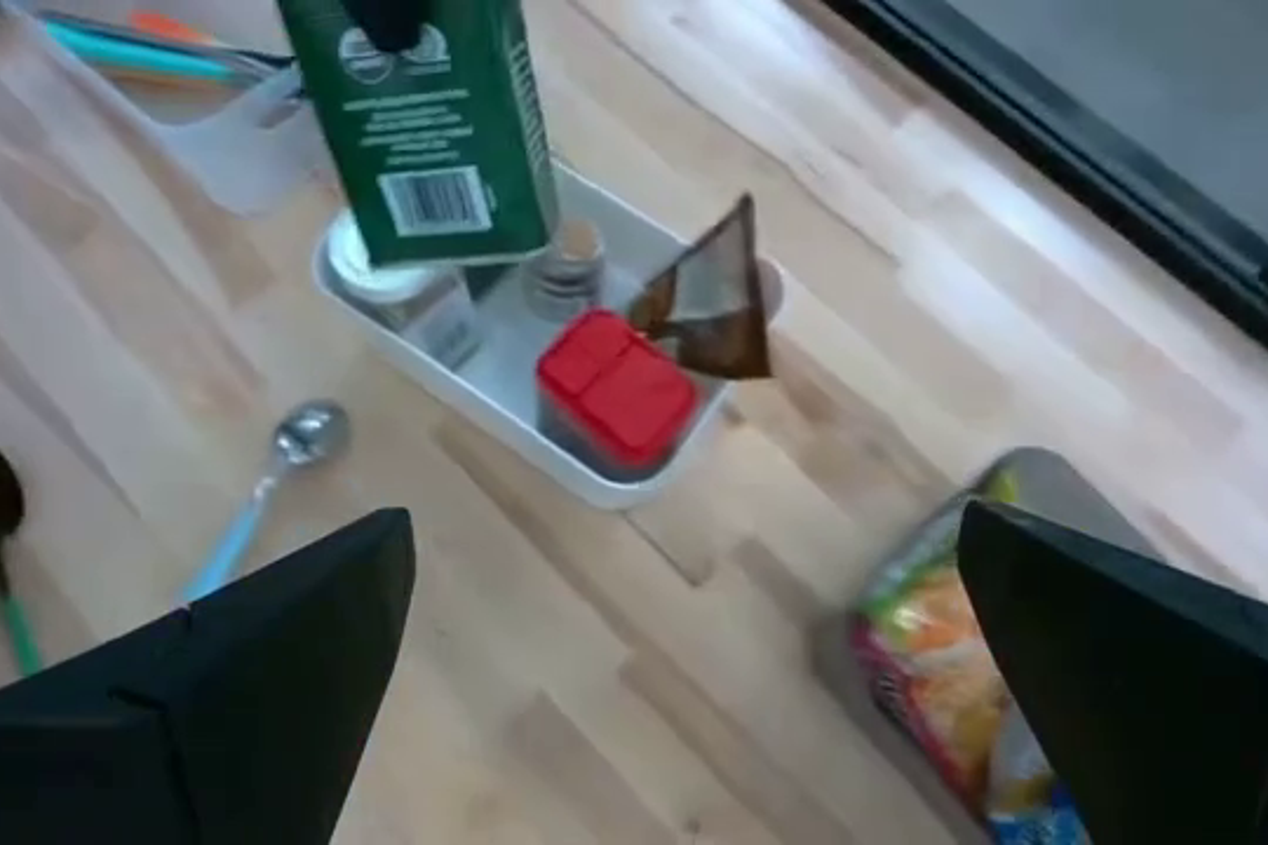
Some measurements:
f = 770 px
Determine whether the brown packet at <705, 299> or the carton at <426, 123> is closer to the camera. Reply in plain English. In the comparison between the brown packet at <705, 299> and the carton at <426, 123>, the closer to the camera is the carton.
Does the red box at <618, 386> have a width larger than 90 millimetres? no
How far does the red box at <618, 386> lie from the point of view of this shot? Reply in plain English. From where the picture was taken, the red box at <618, 386> is about 328 millimetres away.
